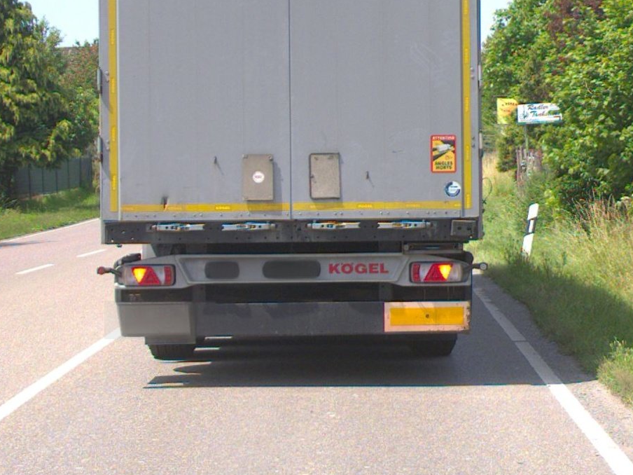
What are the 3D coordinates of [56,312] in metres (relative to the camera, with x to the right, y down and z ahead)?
(-2.69, 0.77, 24.93)

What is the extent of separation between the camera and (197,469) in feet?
39.2

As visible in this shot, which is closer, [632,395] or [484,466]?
[484,466]

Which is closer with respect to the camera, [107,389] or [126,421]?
[126,421]

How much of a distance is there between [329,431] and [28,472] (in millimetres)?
2284

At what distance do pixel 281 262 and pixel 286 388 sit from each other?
9.38ft

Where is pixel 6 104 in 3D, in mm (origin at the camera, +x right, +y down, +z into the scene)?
(-9126, -3879, 70730)

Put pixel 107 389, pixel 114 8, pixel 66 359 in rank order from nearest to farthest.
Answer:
pixel 114 8 → pixel 107 389 → pixel 66 359

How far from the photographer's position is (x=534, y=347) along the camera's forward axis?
64.8 ft

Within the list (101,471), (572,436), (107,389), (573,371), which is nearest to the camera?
(101,471)

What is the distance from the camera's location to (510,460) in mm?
12280

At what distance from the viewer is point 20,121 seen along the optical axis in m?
70.4

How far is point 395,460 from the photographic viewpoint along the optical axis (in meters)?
12.2

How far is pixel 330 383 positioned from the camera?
53.4ft

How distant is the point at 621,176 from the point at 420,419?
25.3 m

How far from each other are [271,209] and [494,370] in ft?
9.59

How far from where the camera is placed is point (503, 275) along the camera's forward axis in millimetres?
32134

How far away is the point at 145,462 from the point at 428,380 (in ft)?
16.1

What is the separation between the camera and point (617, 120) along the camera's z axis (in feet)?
118

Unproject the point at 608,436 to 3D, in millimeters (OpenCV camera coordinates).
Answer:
(1622, 1096, 13321)

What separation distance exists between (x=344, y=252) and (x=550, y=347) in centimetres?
193

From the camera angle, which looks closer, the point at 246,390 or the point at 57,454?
the point at 57,454

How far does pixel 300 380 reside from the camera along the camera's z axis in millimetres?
16919
